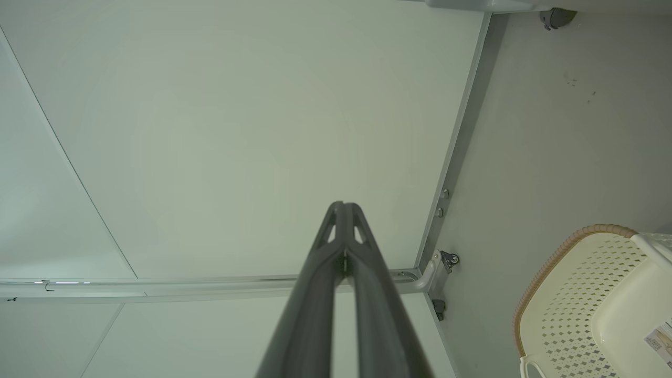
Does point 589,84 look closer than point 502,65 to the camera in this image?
Yes

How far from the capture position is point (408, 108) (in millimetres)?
730

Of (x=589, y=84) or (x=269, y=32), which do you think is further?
(x=269, y=32)

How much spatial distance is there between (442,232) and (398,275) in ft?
0.84

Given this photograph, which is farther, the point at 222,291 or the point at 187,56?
the point at 222,291

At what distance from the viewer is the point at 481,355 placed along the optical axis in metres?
0.77

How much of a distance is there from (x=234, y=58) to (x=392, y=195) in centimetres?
62.4

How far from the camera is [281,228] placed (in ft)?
3.06

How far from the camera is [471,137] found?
0.81 metres

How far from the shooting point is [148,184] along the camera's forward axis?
31.29 inches

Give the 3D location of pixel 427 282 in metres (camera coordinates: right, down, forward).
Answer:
(0.341, 0.347, 0.949)

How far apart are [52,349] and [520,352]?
1.26 meters

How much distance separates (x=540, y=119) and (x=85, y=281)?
5.180 ft

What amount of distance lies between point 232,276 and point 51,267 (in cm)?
68.0

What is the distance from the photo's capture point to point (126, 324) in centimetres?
83.4

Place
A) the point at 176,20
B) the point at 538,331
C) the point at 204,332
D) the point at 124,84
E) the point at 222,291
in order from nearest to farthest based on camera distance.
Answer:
1. the point at 538,331
2. the point at 176,20
3. the point at 124,84
4. the point at 204,332
5. the point at 222,291

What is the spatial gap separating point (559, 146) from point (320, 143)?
56.6 centimetres

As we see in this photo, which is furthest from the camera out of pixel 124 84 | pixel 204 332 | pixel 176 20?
pixel 204 332

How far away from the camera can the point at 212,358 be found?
76.8 cm

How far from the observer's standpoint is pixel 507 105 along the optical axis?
64.4 cm

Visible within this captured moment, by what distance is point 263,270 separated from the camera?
104.1cm

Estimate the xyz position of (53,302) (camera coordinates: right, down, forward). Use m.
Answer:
(-1.020, 0.413, 0.881)

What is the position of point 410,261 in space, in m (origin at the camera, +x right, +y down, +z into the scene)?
(0.320, 0.305, 1.083)
